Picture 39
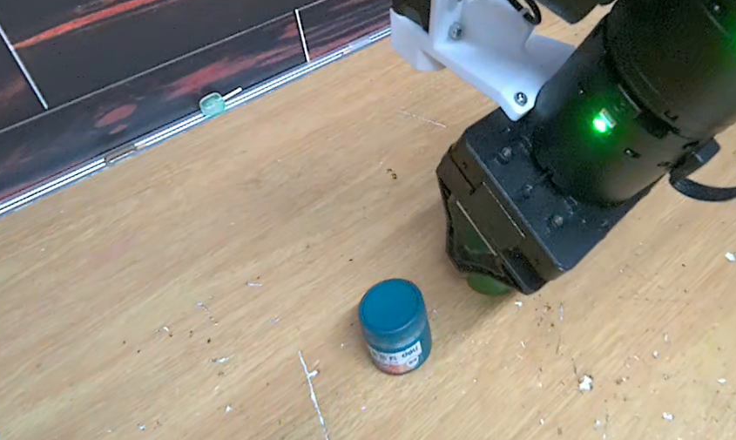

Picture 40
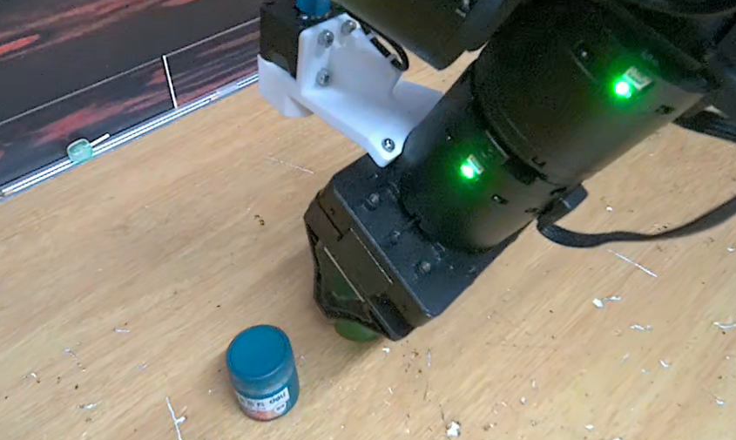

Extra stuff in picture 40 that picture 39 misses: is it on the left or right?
right
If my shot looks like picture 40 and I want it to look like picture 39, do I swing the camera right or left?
left
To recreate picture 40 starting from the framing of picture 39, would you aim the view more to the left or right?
right
